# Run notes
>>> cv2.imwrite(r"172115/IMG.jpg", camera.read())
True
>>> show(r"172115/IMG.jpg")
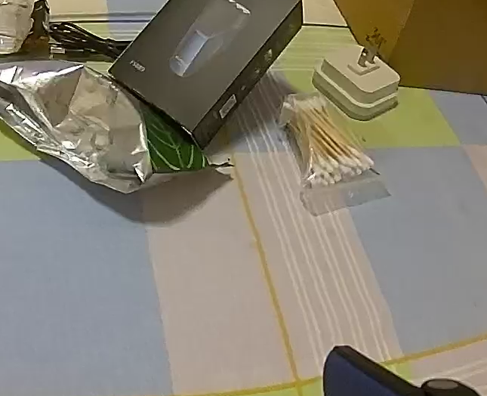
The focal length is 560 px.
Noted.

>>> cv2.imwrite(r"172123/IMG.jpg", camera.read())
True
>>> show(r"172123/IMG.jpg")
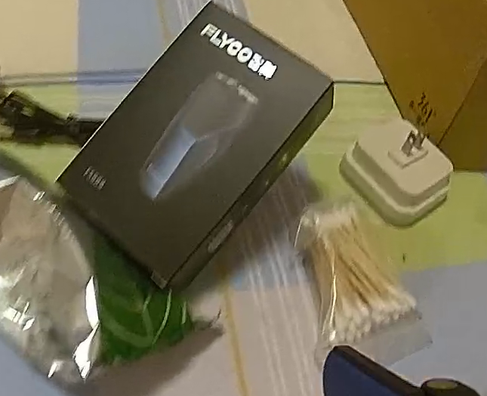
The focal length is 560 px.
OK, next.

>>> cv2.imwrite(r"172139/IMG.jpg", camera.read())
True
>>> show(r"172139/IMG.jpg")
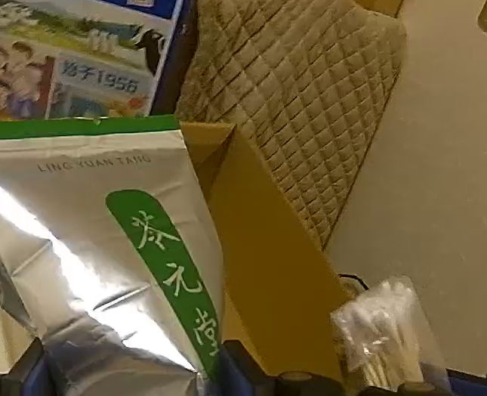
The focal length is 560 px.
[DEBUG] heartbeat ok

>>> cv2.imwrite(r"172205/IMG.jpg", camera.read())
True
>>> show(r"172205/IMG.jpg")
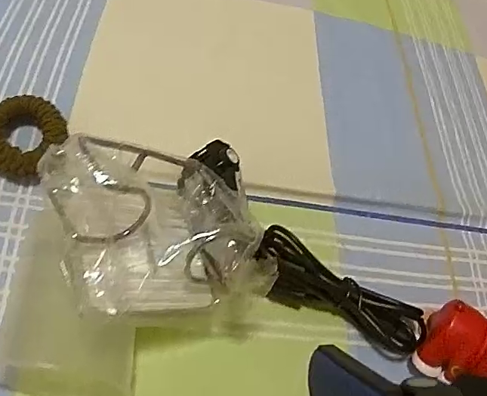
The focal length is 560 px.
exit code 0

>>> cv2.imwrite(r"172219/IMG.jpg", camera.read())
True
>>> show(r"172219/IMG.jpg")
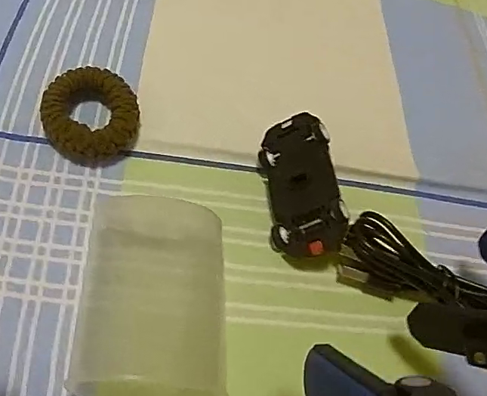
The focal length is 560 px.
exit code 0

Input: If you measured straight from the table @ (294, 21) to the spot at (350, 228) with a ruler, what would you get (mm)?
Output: approx 152mm
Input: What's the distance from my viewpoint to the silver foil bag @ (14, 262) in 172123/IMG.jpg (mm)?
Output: Close to 247mm.
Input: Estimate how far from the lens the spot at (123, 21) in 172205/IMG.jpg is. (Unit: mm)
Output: I'd estimate 348mm.
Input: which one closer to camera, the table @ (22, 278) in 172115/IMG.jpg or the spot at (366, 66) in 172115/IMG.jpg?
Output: The table @ (22, 278) in 172115/IMG.jpg is nearer.
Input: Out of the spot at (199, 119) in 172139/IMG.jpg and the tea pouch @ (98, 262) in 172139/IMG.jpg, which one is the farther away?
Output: That would be the spot at (199, 119) in 172139/IMG.jpg.
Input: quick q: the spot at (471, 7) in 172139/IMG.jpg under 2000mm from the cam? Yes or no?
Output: yes
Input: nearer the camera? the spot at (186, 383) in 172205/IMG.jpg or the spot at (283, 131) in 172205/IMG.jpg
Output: The spot at (186, 383) in 172205/IMG.jpg is nearer the lens.
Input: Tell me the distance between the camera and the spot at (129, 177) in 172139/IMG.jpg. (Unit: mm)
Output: Looks like 151mm.
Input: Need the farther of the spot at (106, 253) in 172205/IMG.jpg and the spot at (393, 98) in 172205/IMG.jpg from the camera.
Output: The spot at (393, 98) in 172205/IMG.jpg, by depth.
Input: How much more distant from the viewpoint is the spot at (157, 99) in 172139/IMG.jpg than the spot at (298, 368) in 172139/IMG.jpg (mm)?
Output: By about 112mm.
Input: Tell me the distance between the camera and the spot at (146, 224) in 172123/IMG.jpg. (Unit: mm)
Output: Maybe 261mm.
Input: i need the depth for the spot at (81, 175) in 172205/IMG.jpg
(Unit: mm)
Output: About 211mm.
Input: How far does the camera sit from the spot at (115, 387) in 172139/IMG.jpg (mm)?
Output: Around 123mm.
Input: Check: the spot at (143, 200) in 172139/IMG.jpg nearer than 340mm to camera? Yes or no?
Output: yes
